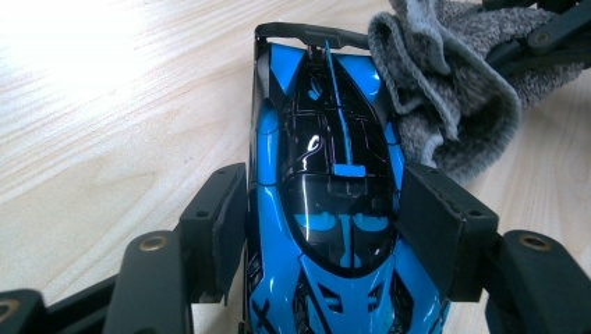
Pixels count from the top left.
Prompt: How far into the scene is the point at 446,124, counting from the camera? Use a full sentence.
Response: Measured from the camera, the point at 446,124 is 12.5 centimeters away.

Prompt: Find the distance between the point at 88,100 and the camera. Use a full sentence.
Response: The distance from the camera to the point at 88,100 is 14.4 centimeters.

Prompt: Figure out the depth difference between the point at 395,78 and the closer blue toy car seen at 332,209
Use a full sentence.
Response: Relative to the blue toy car seen at 332,209, the point at 395,78 is further back by 3.5 centimeters.

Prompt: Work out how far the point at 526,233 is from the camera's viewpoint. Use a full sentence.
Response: The range from the camera to the point at 526,233 is 6.5 centimeters.

